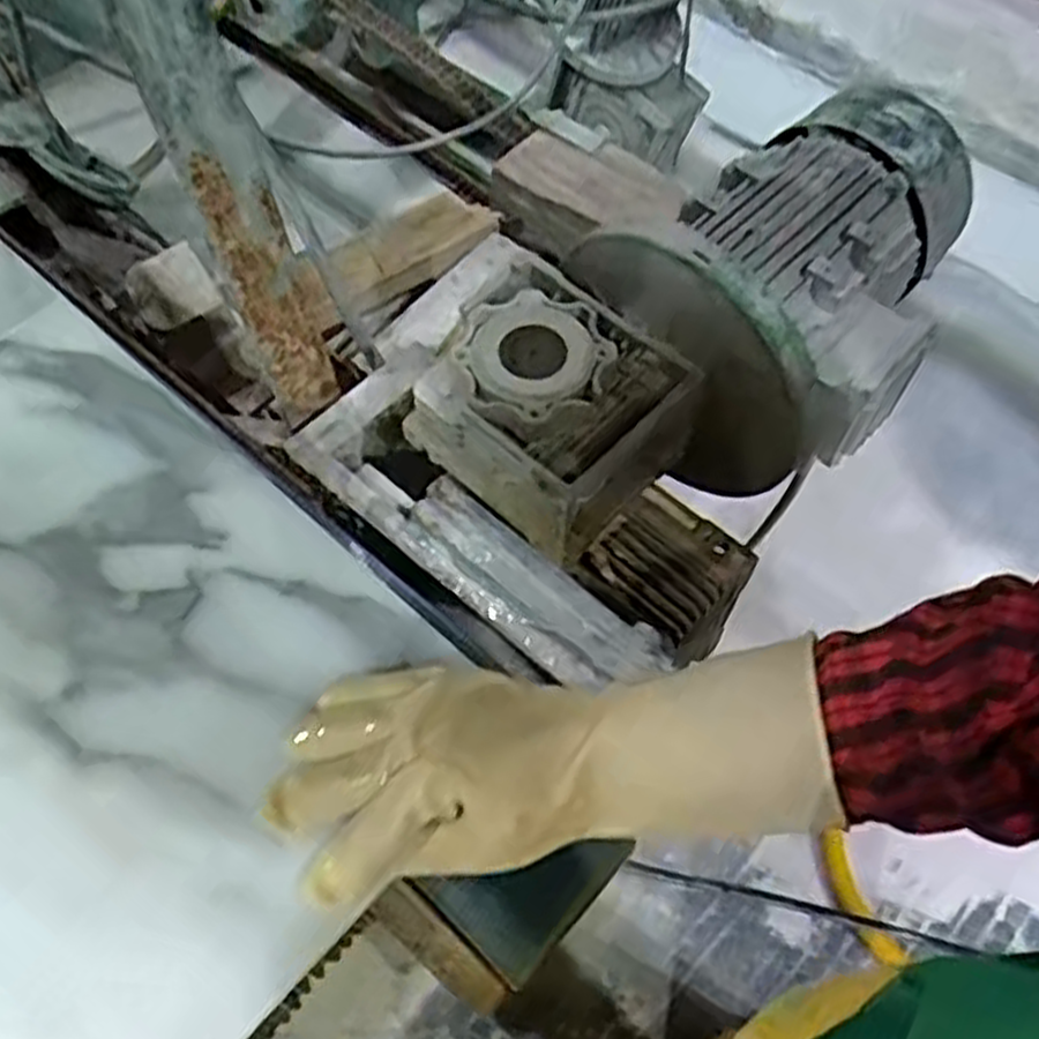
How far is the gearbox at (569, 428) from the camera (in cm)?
57.1
